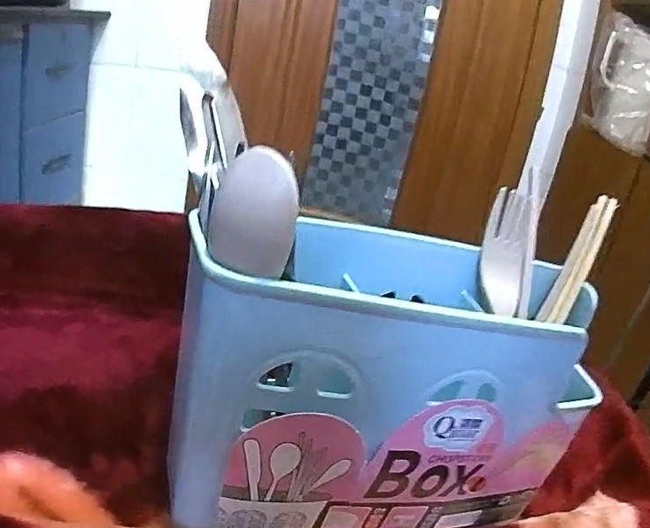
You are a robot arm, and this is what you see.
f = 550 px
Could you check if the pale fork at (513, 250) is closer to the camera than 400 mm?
Yes

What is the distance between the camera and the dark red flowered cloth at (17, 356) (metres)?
0.248 m

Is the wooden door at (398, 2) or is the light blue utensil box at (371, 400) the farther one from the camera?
The wooden door

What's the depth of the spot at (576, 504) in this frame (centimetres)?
30.1 cm

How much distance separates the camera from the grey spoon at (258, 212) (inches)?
5.8 in

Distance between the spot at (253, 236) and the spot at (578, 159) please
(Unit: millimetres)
1269 mm

